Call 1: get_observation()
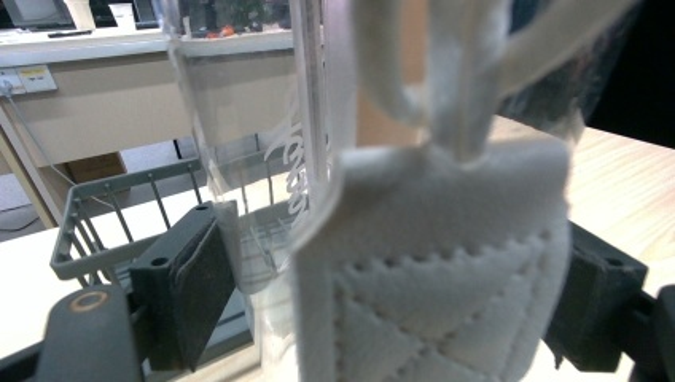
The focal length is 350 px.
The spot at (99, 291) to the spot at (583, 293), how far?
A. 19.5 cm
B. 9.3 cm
B
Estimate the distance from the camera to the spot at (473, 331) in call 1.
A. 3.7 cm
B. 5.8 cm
B
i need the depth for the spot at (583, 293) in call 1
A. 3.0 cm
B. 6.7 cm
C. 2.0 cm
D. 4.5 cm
B
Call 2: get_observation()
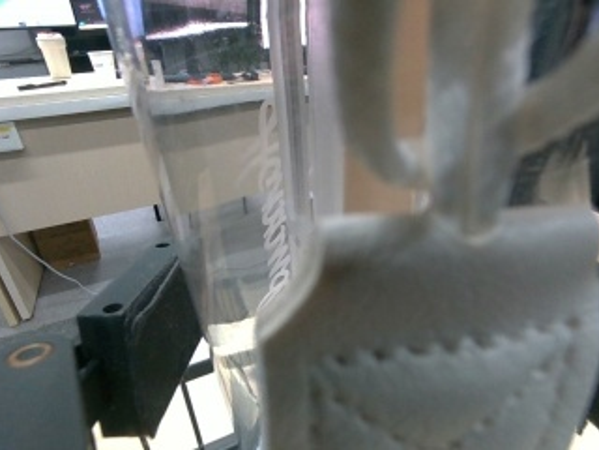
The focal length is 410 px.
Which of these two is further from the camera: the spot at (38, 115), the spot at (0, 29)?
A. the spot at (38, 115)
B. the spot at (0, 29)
B
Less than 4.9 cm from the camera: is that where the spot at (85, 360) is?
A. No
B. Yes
A
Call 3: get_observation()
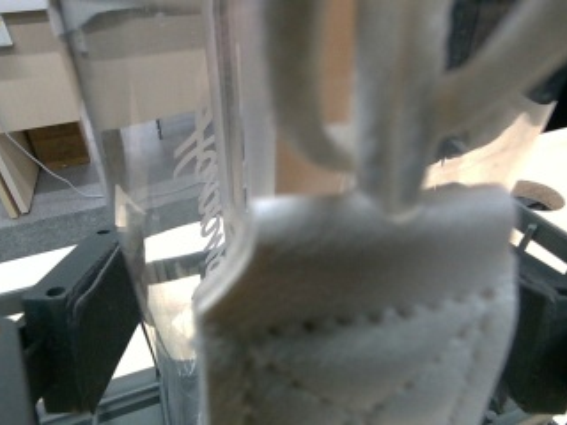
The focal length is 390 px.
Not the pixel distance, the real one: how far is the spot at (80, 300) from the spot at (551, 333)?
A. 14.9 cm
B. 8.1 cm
B
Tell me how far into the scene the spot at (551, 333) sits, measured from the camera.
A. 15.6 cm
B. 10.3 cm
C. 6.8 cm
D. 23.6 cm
C
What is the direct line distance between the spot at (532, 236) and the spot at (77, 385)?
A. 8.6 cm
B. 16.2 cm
B
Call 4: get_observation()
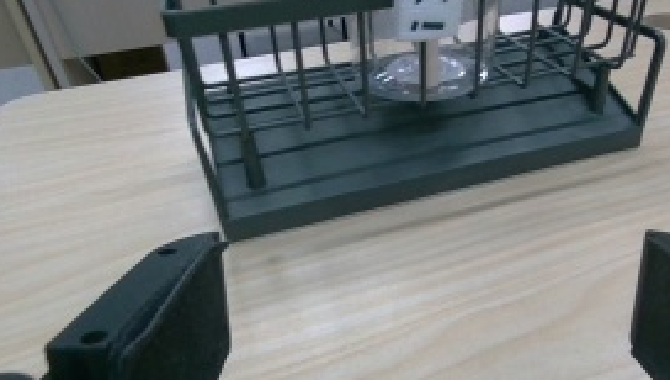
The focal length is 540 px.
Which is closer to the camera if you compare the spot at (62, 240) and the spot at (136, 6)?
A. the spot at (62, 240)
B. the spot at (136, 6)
A
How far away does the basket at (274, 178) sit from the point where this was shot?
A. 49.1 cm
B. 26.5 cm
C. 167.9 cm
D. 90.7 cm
B
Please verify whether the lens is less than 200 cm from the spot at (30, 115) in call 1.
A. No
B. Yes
B
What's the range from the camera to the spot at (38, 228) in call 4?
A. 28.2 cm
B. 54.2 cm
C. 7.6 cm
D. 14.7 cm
A
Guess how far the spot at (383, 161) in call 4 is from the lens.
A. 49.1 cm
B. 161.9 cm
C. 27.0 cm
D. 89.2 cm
C
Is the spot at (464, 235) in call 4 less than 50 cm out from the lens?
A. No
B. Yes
B
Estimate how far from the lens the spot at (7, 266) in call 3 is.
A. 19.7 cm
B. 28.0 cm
B
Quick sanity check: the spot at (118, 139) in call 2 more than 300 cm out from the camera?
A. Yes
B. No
B
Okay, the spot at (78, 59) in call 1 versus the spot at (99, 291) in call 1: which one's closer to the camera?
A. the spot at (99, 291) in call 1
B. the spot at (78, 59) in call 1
A
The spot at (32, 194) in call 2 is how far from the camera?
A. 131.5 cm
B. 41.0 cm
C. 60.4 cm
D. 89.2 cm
A
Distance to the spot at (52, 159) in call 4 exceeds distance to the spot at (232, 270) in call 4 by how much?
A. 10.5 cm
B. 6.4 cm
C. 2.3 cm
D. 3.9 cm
A
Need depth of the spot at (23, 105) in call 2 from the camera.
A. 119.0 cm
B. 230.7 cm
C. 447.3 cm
A
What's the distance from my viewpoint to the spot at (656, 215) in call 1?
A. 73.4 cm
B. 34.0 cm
B
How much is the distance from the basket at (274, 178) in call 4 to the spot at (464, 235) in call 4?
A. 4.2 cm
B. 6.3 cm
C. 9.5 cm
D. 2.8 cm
C
